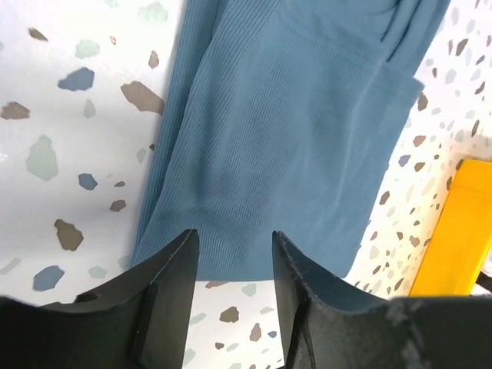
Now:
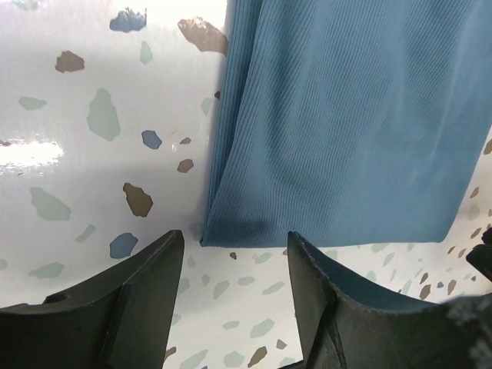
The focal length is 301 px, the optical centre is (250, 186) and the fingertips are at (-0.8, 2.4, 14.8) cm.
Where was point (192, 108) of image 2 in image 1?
[128, 156]
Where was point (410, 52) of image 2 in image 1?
[314, 125]
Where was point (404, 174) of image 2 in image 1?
[312, 220]
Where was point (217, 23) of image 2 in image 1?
[155, 89]
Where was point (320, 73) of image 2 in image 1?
[241, 137]
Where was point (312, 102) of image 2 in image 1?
[233, 159]
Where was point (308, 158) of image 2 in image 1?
[228, 205]
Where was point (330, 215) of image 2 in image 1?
[247, 254]
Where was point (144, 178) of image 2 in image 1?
[77, 215]
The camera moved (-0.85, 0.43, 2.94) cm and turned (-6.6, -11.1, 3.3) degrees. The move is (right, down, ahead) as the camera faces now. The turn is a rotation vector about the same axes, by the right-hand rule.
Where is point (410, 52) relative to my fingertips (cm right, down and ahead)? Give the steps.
In image 1: (314, 125)
Lens distortion: small, but the point shifts too little to triangulate reliably
Depth by eye ~ 17.7 cm
Right of the camera ~ 9.5 cm
Down from the camera ~ -8.0 cm
Offset = (right, down, depth) - fingertips = (9.5, -8.0, 17.7) - (-0.8, 2.4, 14.8) = (10.3, -10.4, 2.9) cm
Between the fingers? no
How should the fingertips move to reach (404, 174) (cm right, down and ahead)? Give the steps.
In image 1: (312, 220)
Lens distortion: small, but the point shifts too little to triangulate reliably
Depth by eye ~ 21.4 cm
Right of the camera = (x - centre x) * depth / focal length = (404 - 250) * 21.4 / 301 = 10.9 cm
Down from the camera = (y - centre y) * depth / focal length = (174 - 186) * 21.4 / 301 = -0.9 cm
Offset = (right, down, depth) - fingertips = (10.9, -0.9, 21.4) - (-0.8, 2.4, 14.8) = (11.7, -3.3, 6.6) cm
Between the fingers? no
